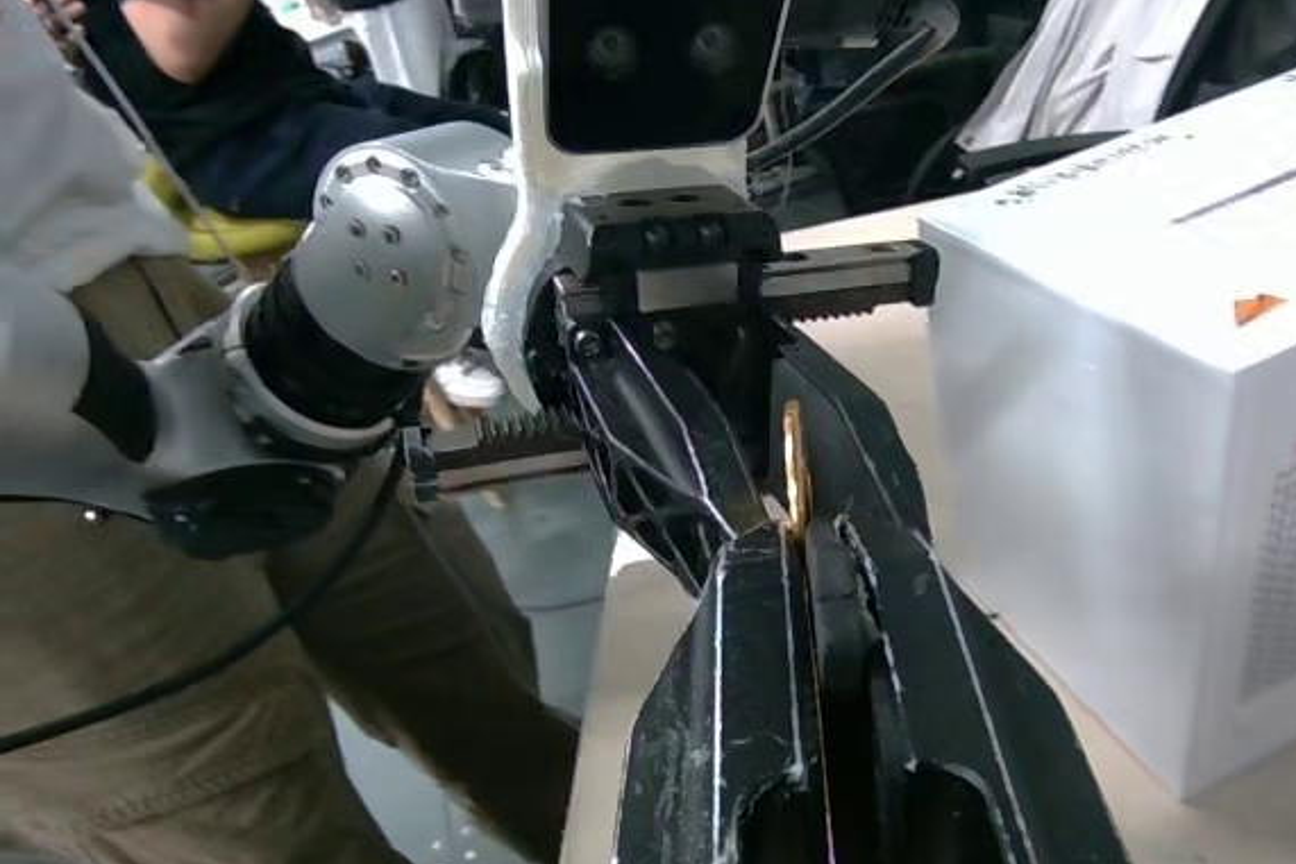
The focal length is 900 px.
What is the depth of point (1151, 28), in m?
1.17
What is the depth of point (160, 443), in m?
0.30
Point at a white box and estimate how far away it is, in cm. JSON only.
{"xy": [1208, 497], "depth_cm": 20.6}
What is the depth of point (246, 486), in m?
0.32
